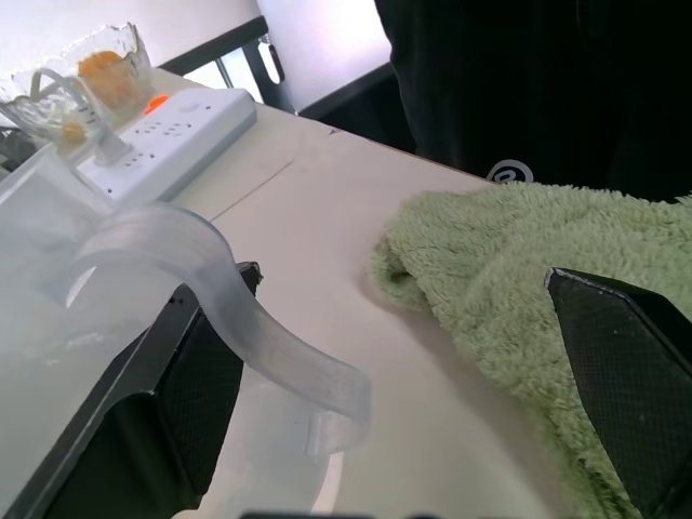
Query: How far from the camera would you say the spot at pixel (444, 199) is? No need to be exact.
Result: 18 cm from the camera.
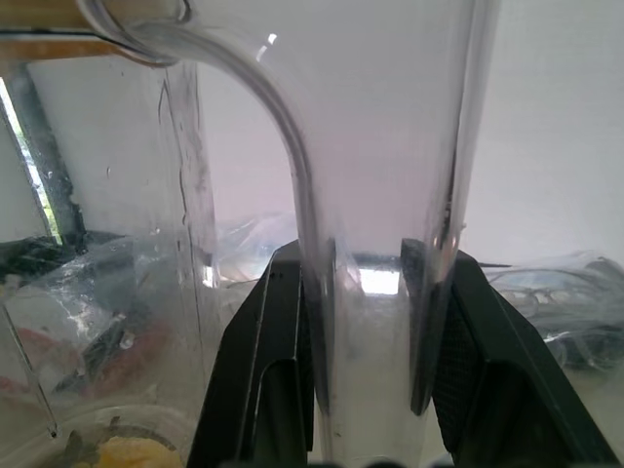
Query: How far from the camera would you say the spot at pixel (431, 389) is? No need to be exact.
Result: 8 cm from the camera.
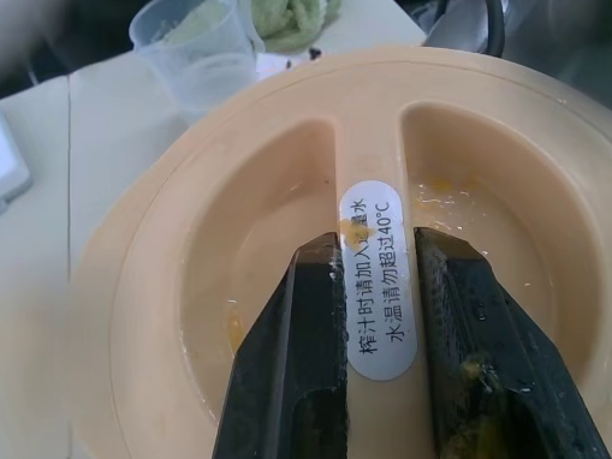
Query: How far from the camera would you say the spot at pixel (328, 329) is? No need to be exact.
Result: 7 cm from the camera.
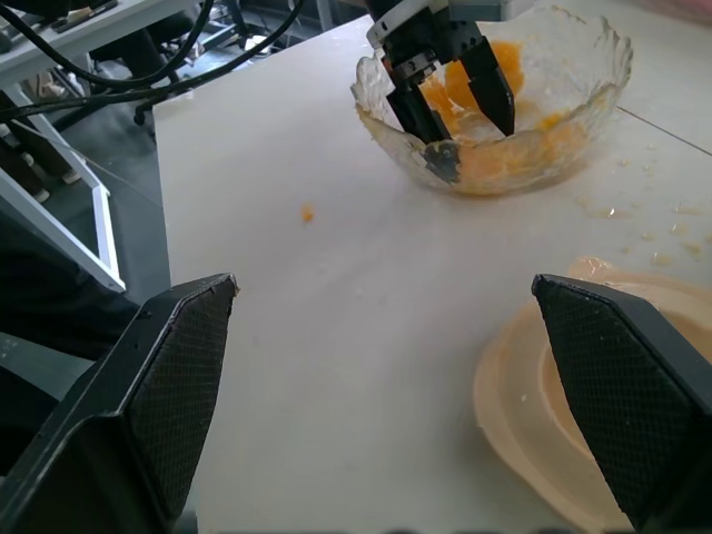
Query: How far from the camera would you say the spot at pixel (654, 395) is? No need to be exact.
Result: 6 cm from the camera.
